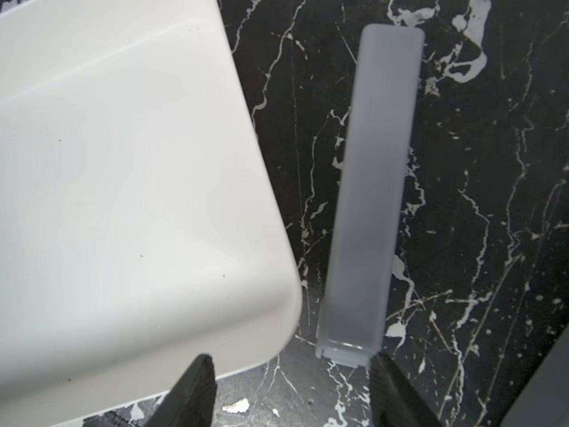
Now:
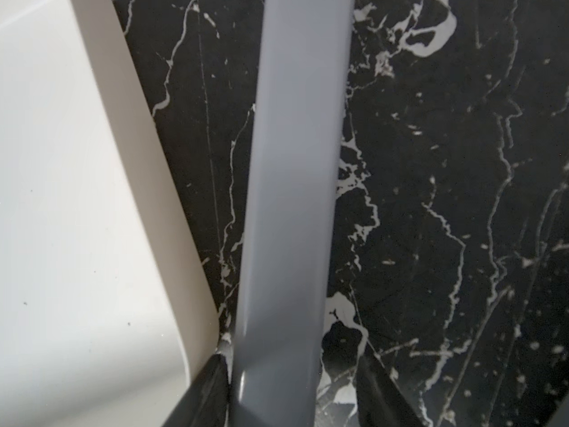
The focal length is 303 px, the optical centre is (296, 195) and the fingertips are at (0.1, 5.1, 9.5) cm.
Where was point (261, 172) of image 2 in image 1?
[356, 153]
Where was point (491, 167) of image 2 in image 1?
[510, 165]
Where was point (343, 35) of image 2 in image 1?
[415, 66]
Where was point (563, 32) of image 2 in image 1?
[565, 71]
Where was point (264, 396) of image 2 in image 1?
[351, 298]
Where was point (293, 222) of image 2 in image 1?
[377, 189]
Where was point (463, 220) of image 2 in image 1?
[488, 203]
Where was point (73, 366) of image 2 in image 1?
[181, 303]
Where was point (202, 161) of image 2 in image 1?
[290, 150]
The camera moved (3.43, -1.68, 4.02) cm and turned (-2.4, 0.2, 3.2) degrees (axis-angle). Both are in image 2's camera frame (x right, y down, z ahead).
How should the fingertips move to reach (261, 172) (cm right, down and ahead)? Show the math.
Match in image 1: (356, 153)
Lens distortion: small
Without the rotation = (356, 153) rotated by (2.4, -0.2, -3.2) degrees = (353, 137)
Shift in x = 353 - 261 = 92 px
Pixels from centre = 353 - 296 = 57 px
Depth = (focal length * move right - pixels from centre * move ahead) / shift = (303 * 3.43 - 57 * 4.02) / 92 = (1039.29 - 229.14) / 92 = 810.15 / 92 = 8.8 cm
Right of the camera = (x - centre x) * depth / focal length = (261 - 296) * 8.8 / 303 = -1.0 cm
Down from the camera = (y - centre y) * depth / focal length = (172 - 195) * 8.8 / 303 = -0.7 cm
From the fingertips = (right, down, depth) - fingertips = (-1.0, -0.7, 8.8) - (0.1, 5.1, 9.5) = (-1.1, -5.8, -0.7) cm
Between the fingers? no
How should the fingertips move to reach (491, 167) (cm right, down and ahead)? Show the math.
Match in image 1: (510, 165)
Lens distortion: small
Without the rotation = (510, 165) rotated by (2.4, -0.2, -3.2) degrees = (507, 140)
Shift in y = 140 - 167 = -27 px
Pixels from centre = 140 - 195 = -55 px
Depth = (focal length * move down - pixels from centre * move ahead) / shift = (303 * (-1.68) - (-55) * 4.02) / (-27) = (-509.04 - (-221.1)) / (-27) = -287.94 / (-27) = 10.7 cm
Right of the camera = (x - centre x) * depth / focal length = (491 - 296) * 10.7 / 303 = 6.9 cm
Down from the camera = (y - centre y) * depth / focal length = (167 - 195) * 10.7 / 303 = -1.0 cm
From the fingertips = (right, down, depth) - fingertips = (6.9, -1.0, 10.7) - (0.1, 5.1, 9.5) = (6.8, -6.1, 1.2) cm
Between the fingers? no
